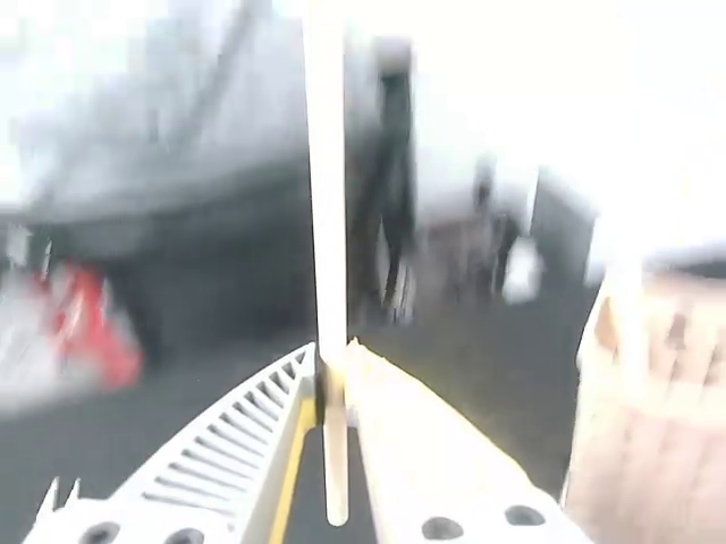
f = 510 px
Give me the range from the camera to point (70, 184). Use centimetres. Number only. 49.5
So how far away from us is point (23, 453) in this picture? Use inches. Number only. 17.7
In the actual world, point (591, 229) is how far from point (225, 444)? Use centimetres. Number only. 140.3
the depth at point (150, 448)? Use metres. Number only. 0.437
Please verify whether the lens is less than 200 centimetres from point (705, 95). yes
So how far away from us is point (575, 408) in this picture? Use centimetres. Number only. 41.3
